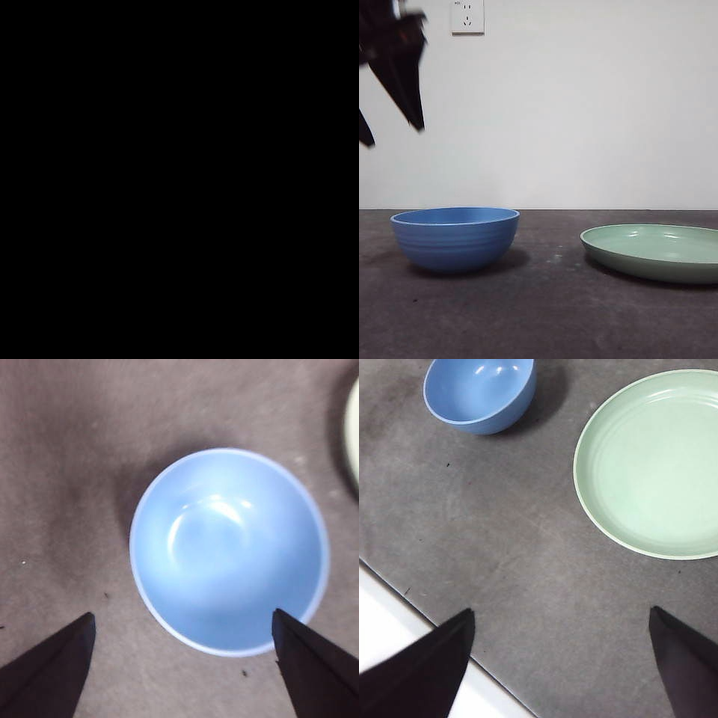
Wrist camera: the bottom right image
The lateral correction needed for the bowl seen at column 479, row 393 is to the left.
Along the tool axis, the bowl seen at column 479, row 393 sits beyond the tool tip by 366 mm.
